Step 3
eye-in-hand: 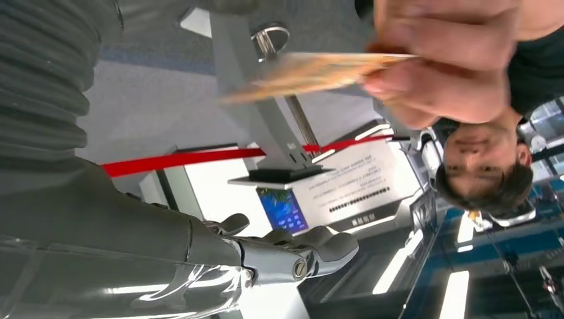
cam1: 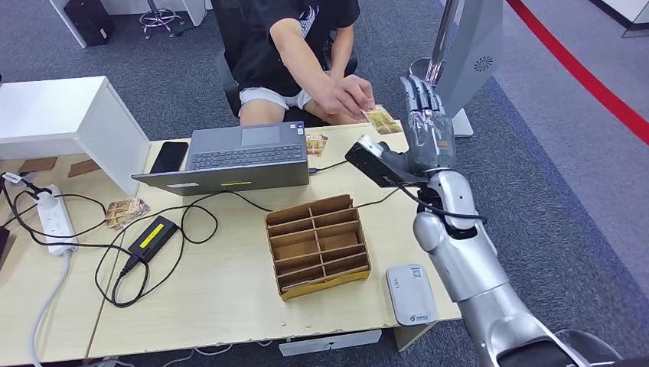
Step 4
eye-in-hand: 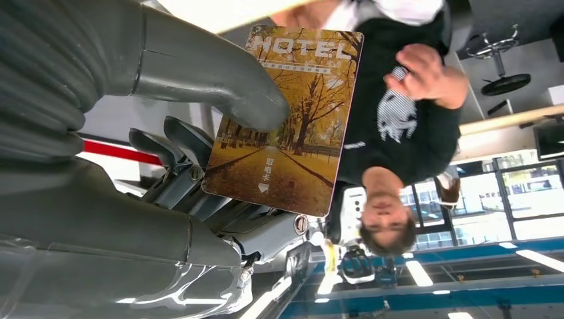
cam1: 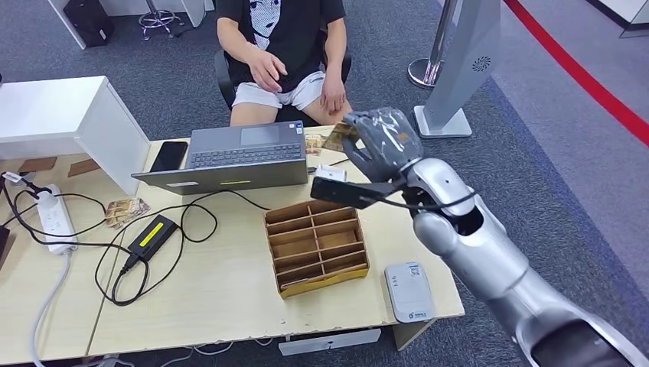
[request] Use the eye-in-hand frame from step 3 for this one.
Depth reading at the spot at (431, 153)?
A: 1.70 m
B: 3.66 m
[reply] A
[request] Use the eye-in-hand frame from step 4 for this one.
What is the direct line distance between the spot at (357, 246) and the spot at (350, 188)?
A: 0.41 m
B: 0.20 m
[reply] A
